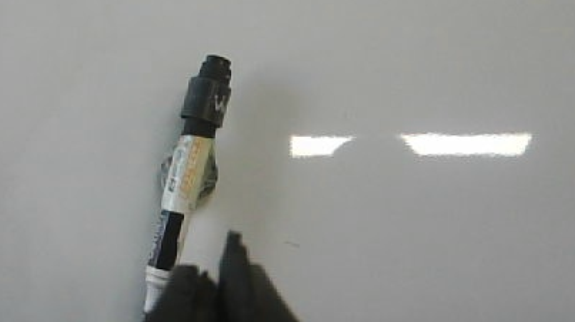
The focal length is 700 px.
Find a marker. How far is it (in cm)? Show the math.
Position in the image: (209, 90)
Edges: (165, 179), (200, 188)
Size in the image = √((200 - 165)² + (188 - 179)²) = 36 px
Actual size ≈ 1.8 cm
Depth = focal length × actual size / size in the image = 700 × 1.8 / 36 = 35.0 cm
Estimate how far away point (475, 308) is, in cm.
35.2
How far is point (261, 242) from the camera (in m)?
0.363
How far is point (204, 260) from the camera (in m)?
0.364
